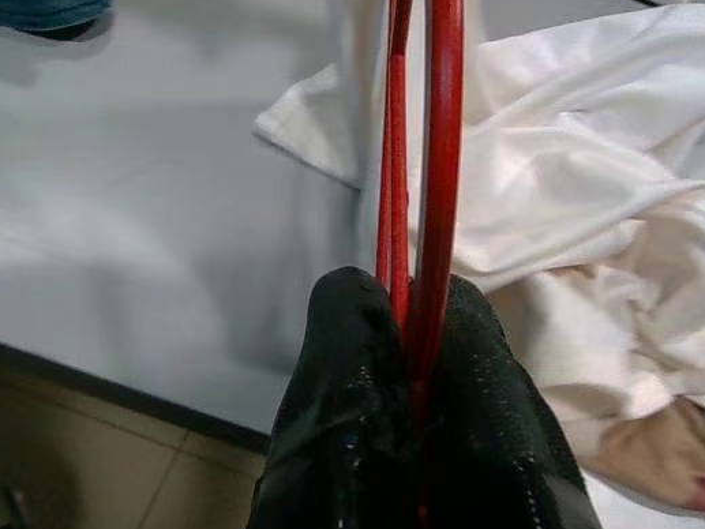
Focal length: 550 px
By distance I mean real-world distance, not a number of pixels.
* **the spot at pixel (595, 182) → the spot at pixel (488, 107) length:** 87 mm.
* **the spot at pixel (117, 182) vs the spot at pixel (123, 400) nearer:** The spot at pixel (123, 400).
* **extra camera distance the spot at pixel (488, 107) compared to the spot at pixel (360, 306):** 186 mm.
